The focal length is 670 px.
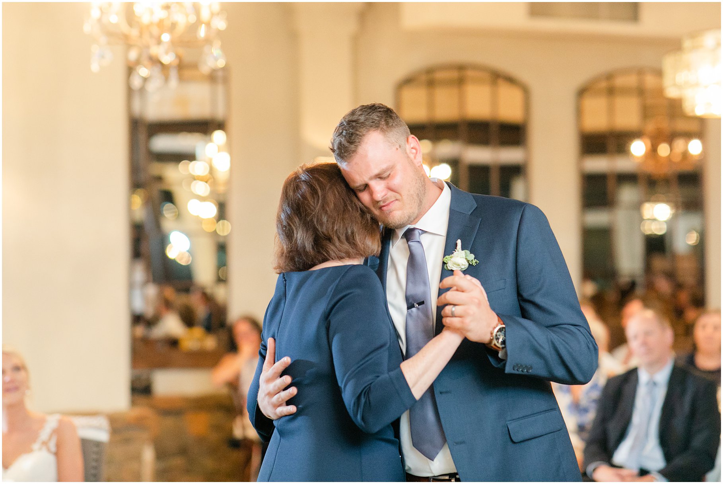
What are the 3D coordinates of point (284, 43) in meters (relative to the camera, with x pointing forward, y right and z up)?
(7.92, -0.91, 2.34)

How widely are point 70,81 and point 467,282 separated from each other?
4.47 m

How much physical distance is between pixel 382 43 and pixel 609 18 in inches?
110

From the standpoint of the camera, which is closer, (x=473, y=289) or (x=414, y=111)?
(x=473, y=289)

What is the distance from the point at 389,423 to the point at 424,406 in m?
0.16

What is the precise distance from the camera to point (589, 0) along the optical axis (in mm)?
7414

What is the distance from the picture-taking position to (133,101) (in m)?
7.64

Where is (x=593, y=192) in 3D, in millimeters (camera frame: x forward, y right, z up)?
(8523, 2942, 629)

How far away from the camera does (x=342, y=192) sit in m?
1.74

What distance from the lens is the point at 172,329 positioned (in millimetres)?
7578

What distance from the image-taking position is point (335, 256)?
65.3 inches

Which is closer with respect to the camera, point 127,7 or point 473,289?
point 473,289

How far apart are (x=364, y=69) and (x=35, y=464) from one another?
6001 mm

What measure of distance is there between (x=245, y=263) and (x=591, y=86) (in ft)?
15.9

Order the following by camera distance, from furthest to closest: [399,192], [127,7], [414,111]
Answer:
1. [414,111]
2. [127,7]
3. [399,192]

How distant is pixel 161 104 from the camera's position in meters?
7.73

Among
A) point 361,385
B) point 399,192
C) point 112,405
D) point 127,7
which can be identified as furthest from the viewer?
point 127,7

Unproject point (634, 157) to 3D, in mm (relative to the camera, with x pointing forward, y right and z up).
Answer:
(8469, 3445, 1066)

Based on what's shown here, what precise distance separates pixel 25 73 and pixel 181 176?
287 cm

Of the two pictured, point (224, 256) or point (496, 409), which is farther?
point (224, 256)

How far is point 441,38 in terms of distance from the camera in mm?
8211

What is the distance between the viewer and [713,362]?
4.60 meters

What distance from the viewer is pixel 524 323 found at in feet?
5.24
